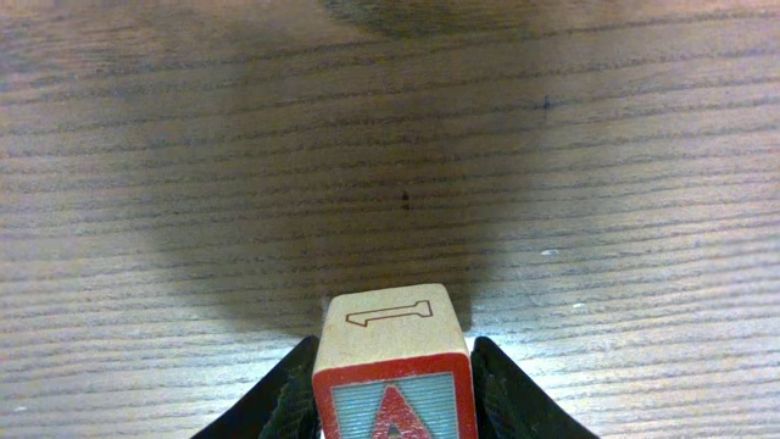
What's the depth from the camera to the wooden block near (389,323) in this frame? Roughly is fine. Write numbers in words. eight centimetres
